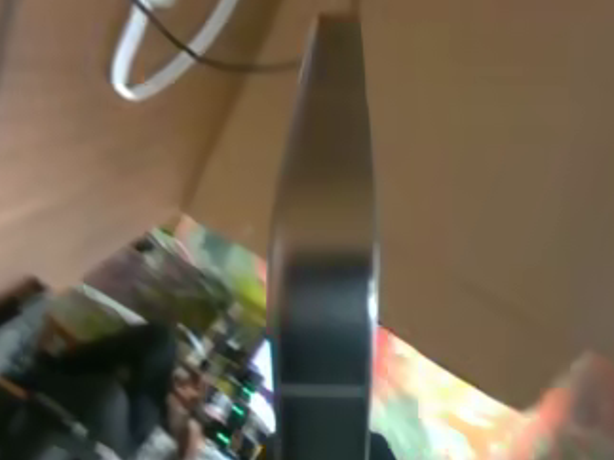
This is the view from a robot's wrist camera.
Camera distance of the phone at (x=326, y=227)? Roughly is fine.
5 cm

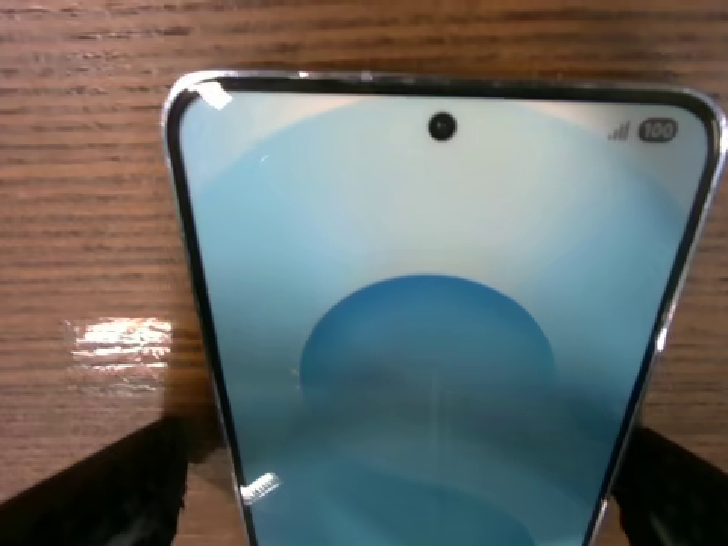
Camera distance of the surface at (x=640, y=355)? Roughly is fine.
7 cm

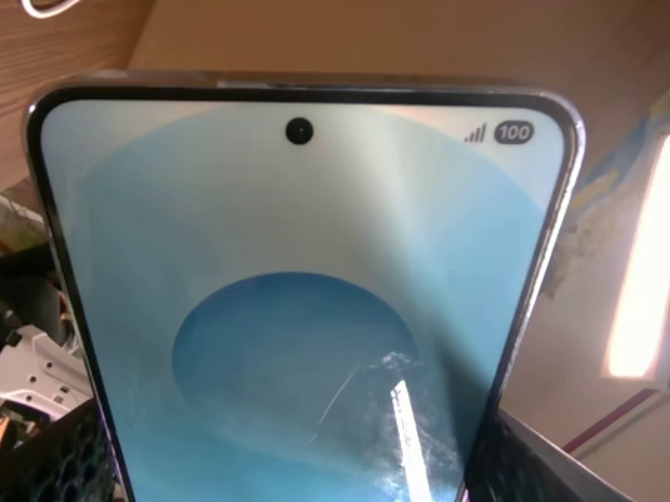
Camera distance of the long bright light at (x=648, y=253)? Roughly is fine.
213 cm

